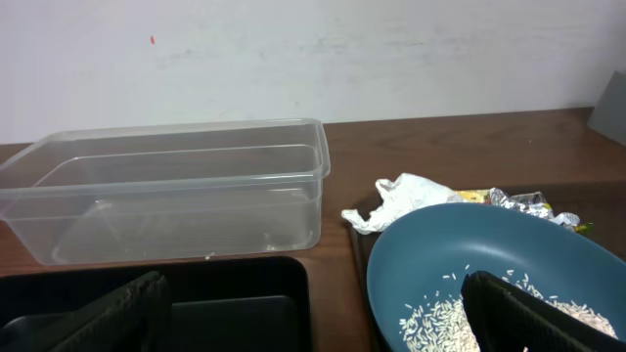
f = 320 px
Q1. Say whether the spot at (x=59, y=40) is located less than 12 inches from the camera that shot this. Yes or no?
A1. no

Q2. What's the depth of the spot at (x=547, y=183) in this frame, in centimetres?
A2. about 42.2 centimetres

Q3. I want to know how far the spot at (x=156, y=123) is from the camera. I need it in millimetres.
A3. about 599 millimetres

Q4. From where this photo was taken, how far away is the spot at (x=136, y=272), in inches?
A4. about 10.4 inches

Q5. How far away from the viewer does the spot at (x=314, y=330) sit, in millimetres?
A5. about 256 millimetres

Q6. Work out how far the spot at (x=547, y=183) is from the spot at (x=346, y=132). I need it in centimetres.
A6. about 31.4 centimetres

